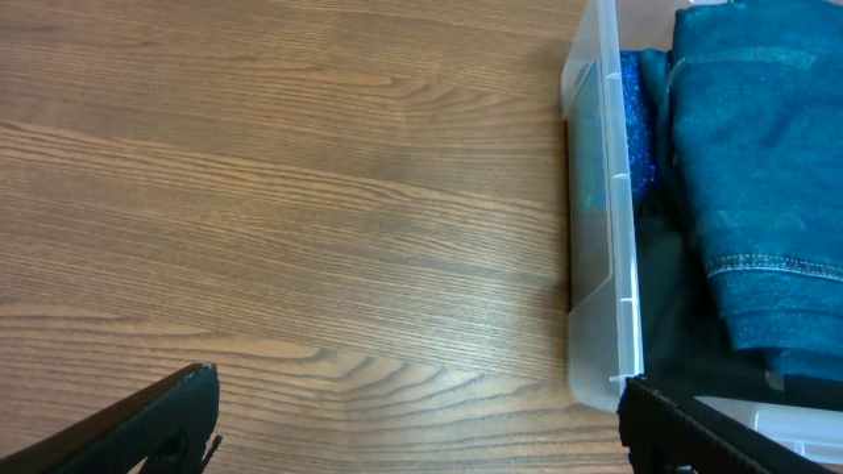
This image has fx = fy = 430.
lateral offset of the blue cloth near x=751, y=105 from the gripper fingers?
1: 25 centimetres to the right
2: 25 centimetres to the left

1

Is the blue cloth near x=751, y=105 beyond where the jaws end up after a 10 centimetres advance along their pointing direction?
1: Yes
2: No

1

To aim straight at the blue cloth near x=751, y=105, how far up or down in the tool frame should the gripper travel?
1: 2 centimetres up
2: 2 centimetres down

1

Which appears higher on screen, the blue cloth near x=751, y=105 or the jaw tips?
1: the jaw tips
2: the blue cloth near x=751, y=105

2

